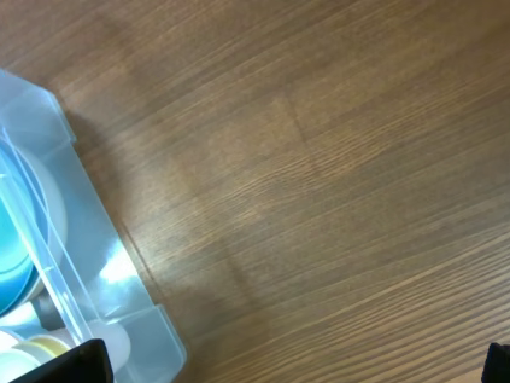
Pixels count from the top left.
I need to move sideways to line up with the container seen at <71, 255>, and the move is two hundred one millimetres to the left.
The approach depth from the fingertips to the container seen at <71, 255> is about two hundred twelve millimetres.
